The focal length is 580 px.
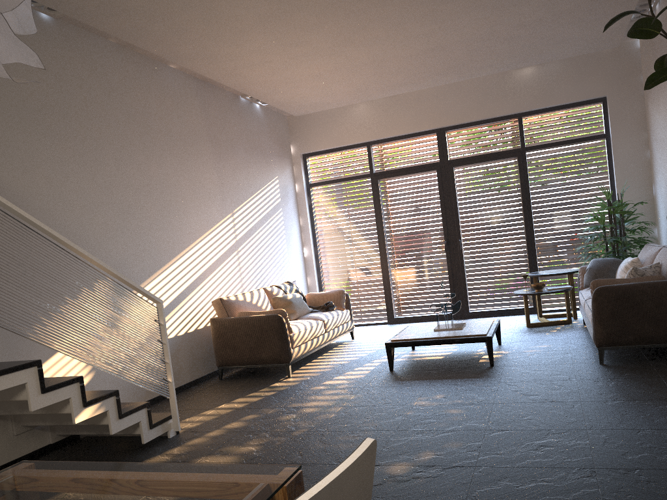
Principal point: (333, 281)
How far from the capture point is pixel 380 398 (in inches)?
189

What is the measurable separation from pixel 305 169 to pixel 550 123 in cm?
379

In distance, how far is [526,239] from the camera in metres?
8.40

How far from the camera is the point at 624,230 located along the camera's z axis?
736cm

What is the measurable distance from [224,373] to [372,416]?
2.93 m

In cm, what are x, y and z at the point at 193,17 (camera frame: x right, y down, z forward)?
(-121, -229, 500)

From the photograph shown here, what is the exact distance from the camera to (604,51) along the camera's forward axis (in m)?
7.76

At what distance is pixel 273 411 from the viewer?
482 centimetres

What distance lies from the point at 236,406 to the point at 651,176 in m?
6.25

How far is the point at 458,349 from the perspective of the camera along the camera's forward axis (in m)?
6.47

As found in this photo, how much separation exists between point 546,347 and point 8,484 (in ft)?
17.7

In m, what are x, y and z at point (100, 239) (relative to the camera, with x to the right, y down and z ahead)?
(-2.09, -0.38, 5.18)

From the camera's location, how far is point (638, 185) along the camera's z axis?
7.76m

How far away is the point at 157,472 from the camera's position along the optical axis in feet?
5.30

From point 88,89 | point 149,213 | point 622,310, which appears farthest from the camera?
point 149,213

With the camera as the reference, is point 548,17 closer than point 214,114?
Yes

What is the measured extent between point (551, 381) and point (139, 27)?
4.63m

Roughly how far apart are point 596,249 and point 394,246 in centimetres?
294

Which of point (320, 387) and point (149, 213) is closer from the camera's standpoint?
point (320, 387)

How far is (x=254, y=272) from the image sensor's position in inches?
308

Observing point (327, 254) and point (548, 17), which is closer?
point (548, 17)

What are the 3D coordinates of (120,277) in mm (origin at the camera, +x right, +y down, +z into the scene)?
(-1472, -28, 3991)

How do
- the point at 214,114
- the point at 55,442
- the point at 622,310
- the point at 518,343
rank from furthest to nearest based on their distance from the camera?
the point at 214,114, the point at 518,343, the point at 622,310, the point at 55,442
